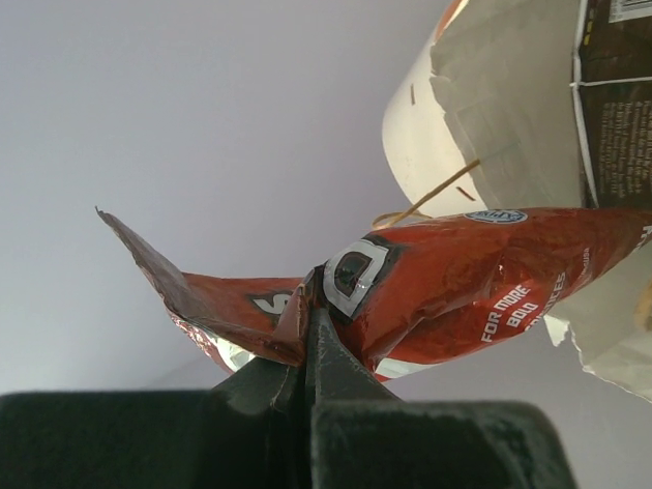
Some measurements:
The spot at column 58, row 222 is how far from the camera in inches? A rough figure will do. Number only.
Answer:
20
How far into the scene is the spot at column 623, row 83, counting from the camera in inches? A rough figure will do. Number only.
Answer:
9
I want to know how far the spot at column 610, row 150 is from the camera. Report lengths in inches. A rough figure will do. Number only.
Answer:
9
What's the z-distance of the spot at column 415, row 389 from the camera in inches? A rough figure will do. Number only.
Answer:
21
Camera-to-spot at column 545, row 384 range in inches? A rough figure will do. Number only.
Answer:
20
